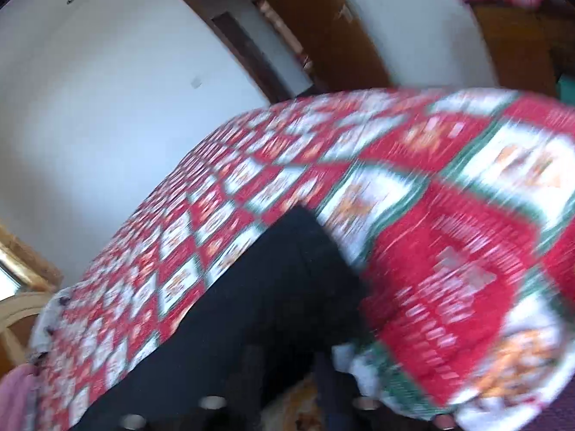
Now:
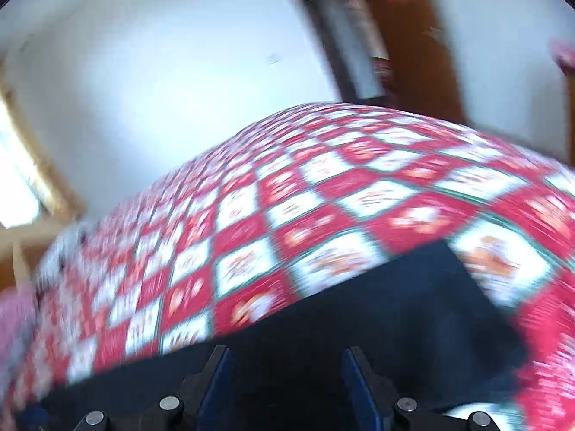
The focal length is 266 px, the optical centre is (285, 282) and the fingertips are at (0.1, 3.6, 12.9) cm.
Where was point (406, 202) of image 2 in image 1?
[295, 183]
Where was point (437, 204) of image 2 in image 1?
[319, 174]
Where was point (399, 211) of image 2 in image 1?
[289, 193]
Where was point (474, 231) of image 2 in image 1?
[342, 186]
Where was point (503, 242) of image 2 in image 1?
[366, 184]
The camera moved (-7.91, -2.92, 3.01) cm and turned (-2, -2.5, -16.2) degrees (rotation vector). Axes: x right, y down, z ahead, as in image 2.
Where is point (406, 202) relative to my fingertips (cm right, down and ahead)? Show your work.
In image 1: (295, 183)
Lens distortion: too large to triangulate
Depth ≈ 27.5 cm
Right of the camera ≈ 14.0 cm
Down from the camera ≈ -9.3 cm
From the fingertips = (right, down, depth) − fingertips = (14.0, -9.3, 27.5) − (0.1, 3.6, 12.9) = (13.9, -12.9, 14.6) cm
Would the fingertips close on that exact spot? no
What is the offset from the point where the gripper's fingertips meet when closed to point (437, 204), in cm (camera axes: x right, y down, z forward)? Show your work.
In image 1: (319, 174)
Lens distortion: too large to triangulate
Depth ≈ 23.9 cm
Right of the camera ≈ 16.1 cm
Down from the camera ≈ -8.3 cm
From the fingertips = (right, down, depth) − fingertips = (16.1, -8.3, 23.9) − (0.1, 3.6, 12.9) = (16.0, -11.9, 11.0) cm
Would the fingertips close on that exact spot? no
